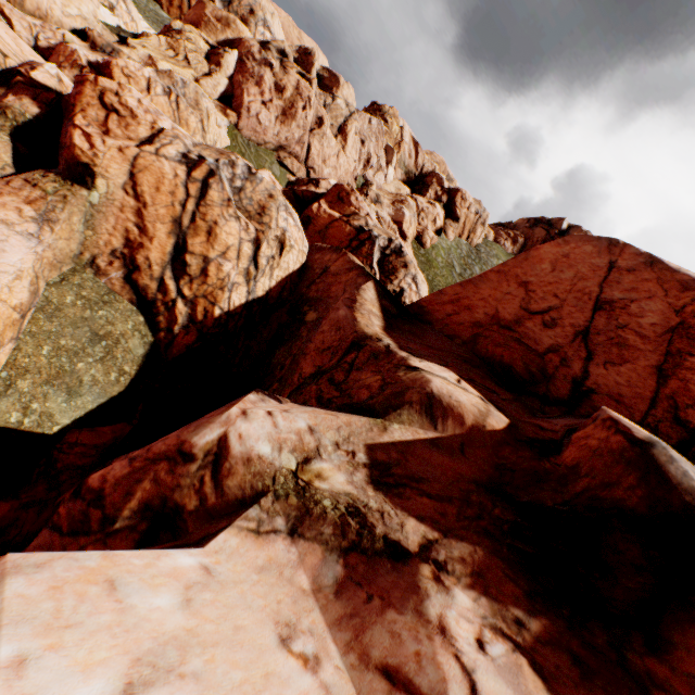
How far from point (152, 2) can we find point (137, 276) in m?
77.3

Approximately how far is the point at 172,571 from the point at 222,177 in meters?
15.7

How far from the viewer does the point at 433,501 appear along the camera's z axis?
8125mm

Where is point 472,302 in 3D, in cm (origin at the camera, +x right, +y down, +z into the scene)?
(764, -274, 2116)

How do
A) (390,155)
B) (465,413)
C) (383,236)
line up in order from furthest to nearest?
(390,155) → (383,236) → (465,413)

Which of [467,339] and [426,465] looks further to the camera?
[467,339]

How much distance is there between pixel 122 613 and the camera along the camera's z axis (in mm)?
3793

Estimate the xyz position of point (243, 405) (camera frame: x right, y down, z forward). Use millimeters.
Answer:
(-2527, 1416, 8469)

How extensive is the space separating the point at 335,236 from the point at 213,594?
2239 centimetres

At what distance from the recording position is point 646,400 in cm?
1473

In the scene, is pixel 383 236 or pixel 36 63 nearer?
pixel 36 63

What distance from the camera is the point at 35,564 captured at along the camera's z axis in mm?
3900

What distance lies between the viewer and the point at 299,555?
638 centimetres

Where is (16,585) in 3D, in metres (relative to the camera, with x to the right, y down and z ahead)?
(-3.36, 2.42, 3.53)

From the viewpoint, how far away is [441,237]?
47.9 metres

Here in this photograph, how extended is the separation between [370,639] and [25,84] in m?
22.3

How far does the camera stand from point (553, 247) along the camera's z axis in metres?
20.7

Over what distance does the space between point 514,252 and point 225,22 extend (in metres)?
52.7

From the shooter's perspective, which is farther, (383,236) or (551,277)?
(383,236)

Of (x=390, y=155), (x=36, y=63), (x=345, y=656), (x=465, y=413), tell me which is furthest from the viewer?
(x=390, y=155)

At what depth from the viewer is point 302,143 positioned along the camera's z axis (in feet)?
94.1

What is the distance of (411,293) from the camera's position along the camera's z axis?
81.7 ft

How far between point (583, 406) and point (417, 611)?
1476 centimetres
